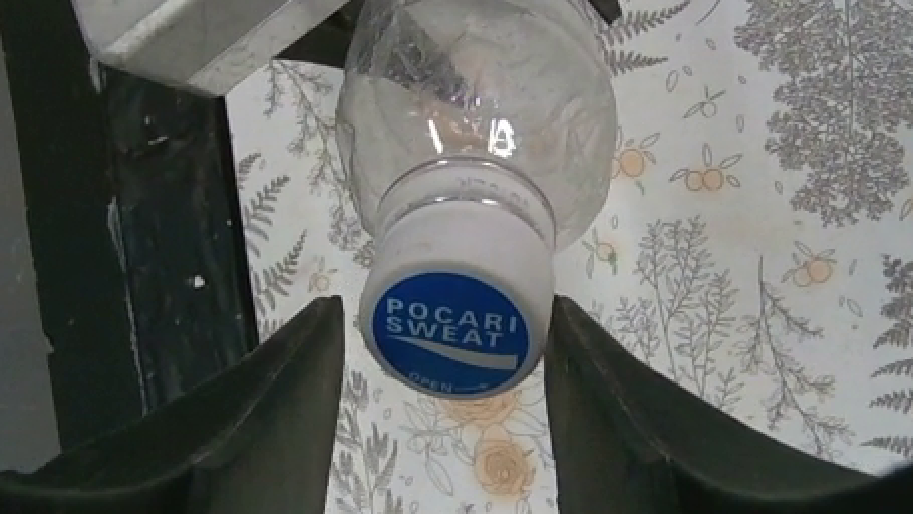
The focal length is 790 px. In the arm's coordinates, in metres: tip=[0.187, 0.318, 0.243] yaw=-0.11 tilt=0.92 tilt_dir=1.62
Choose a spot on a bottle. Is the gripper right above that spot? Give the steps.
Bottle: at (478, 119)
Going straight down, the gripper lands at: (442, 314)
Gap right in the picture ≈ 0.008 m
Gap up in the picture ≈ 0.036 m
Picture right, in the arm's axes = (cos(yaw), sin(yaw)) = (cos(-0.11), sin(-0.11)) = (0.994, -0.110)
Picture up, in the arm's axes = (-sin(yaw), cos(yaw)) = (0.110, 0.994)
Move = gap right * picture right + gap up * picture up = 0.008 * (0.994, -0.110) + 0.036 * (0.110, 0.994) = (0.012, 0.035) m
Goal = tip + move = (0.187, 0.318) + (0.012, 0.035) = (0.199, 0.353) m
Distance to move = sqrt(0.012^2 + 0.035^2) = 0.037 m
Lined up (within 0.02 m)? 0.037 >= 0.02, so no
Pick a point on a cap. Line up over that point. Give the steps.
Cap: at (456, 304)
Going straight down, the gripper lands at: (442, 314)
Gap right in the picture ≈ 0.010 m
Gap up in the picture ≈ 0.005 m
Picture right, in the arm's axes = (cos(yaw), sin(yaw)) = (cos(-0.11), sin(-0.11)) = (0.994, -0.110)
Picture up, in the arm's axes = (-sin(yaw), cos(yaw)) = (0.110, 0.994)
Move = gap right * picture right + gap up * picture up = 0.010 * (0.994, -0.110) + 0.005 * (0.110, 0.994) = (0.010, 0.004) m
Goal = tip + move = (0.187, 0.318) + (0.010, 0.004) = (0.197, 0.322) m
Distance to move = sqrt(0.010^2 + 0.004^2) = 0.011 m
Lined up before moving (within 0.02 m)? 0.011 < 0.02, so yes
